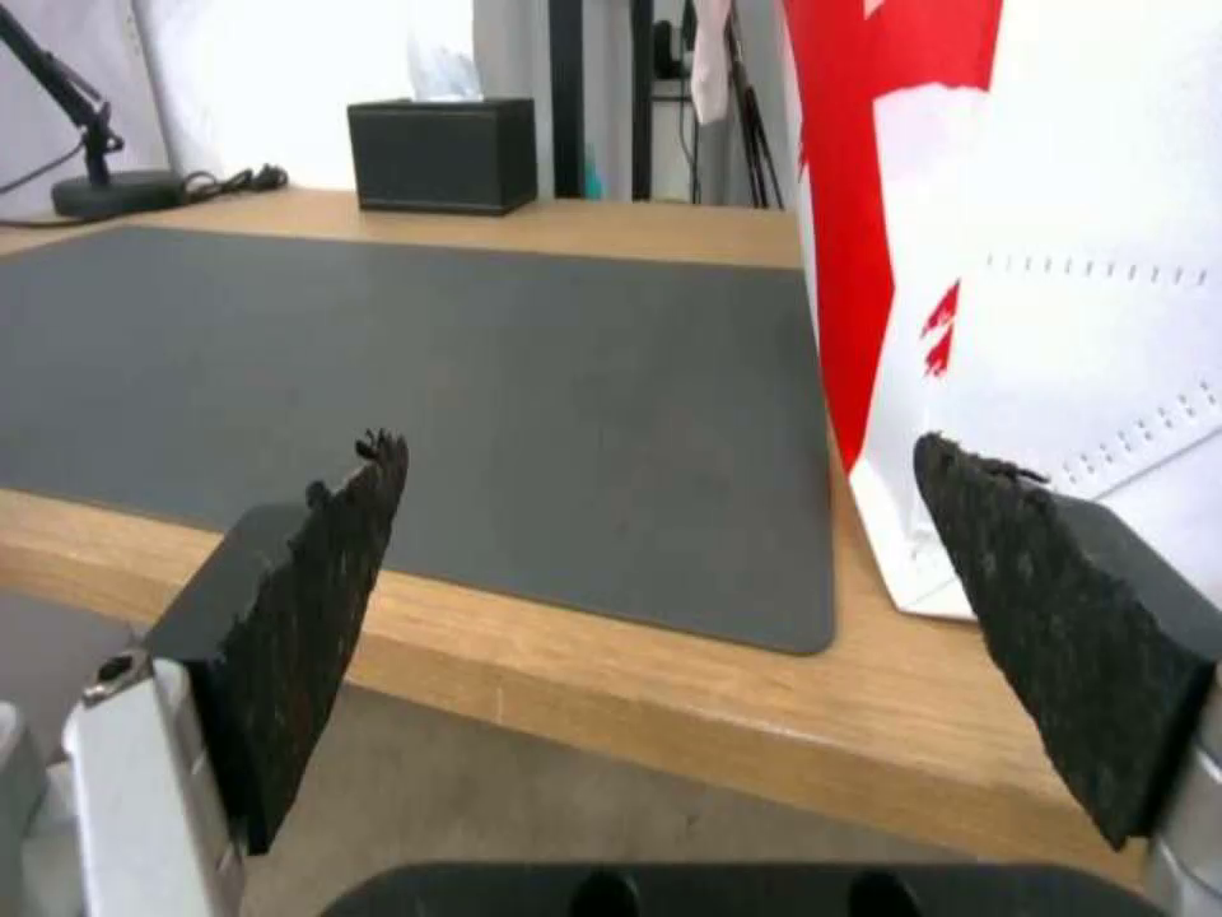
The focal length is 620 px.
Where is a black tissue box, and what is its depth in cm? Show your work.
Location: (443, 157)
Edges: (354, 159), (534, 156)
Apparent size = sqrt((534 - 354)^2 + (159 - 156)^2) = 180 px
Actual size: about 22.8 cm
Depth = focal length * actual size / apparent size = 620 * 22.8 / 180 = 78.5 cm
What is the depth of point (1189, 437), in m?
0.20
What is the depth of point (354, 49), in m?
0.87
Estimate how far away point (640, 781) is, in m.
1.21
